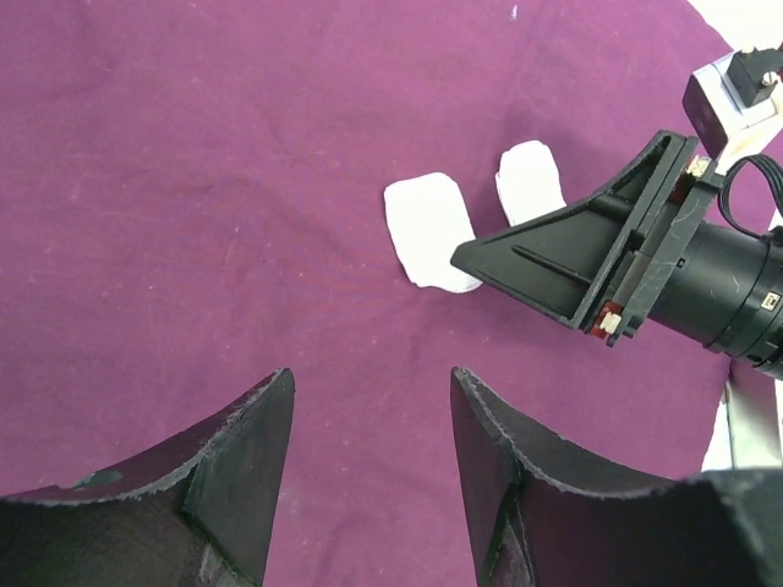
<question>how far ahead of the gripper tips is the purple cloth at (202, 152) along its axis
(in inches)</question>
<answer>Approx. 5.4 in</answer>
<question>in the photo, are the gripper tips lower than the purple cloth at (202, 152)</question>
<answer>Yes</answer>
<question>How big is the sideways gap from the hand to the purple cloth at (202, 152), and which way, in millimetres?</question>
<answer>92 mm to the left</answer>
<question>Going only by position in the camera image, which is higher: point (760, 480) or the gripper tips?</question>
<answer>The gripper tips</answer>
